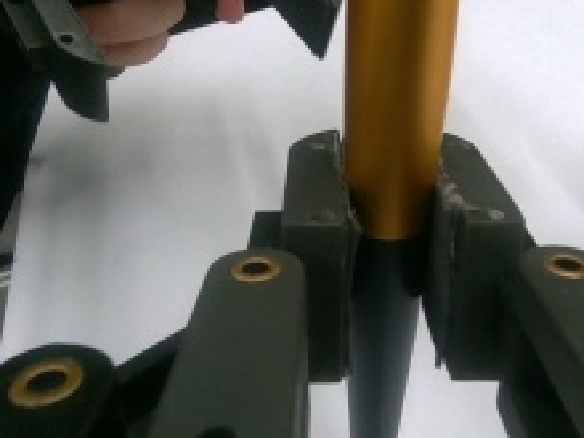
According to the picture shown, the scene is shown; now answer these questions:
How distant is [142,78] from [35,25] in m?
0.26

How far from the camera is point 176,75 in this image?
1.346 ft

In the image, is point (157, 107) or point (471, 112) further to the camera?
point (157, 107)

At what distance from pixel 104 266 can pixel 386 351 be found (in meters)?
0.22

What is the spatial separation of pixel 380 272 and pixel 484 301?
0.02 meters

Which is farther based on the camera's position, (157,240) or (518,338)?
(157,240)

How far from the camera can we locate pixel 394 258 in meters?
0.09

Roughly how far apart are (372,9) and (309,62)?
0.32m

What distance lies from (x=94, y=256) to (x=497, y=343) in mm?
251

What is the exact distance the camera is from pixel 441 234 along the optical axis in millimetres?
85

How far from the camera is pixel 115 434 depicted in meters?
0.06

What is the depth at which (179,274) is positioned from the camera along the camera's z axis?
0.27m

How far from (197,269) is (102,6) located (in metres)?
0.12

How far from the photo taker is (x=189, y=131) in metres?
0.36

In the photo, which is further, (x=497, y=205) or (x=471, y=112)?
(x=471, y=112)

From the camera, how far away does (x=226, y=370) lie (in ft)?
0.19

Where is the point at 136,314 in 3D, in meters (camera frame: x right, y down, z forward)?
(-0.068, 0.042, 0.262)

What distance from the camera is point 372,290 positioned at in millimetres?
97

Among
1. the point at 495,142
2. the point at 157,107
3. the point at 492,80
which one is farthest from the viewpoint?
the point at 157,107

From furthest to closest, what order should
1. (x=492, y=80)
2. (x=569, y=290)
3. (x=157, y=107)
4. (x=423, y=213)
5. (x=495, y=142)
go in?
(x=157, y=107) > (x=492, y=80) > (x=495, y=142) > (x=423, y=213) > (x=569, y=290)

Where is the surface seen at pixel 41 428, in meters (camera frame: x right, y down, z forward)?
(-0.023, 0.019, 0.055)

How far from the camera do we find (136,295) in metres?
0.27

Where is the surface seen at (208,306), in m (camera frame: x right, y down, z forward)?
(-0.009, 0.010, 0.068)
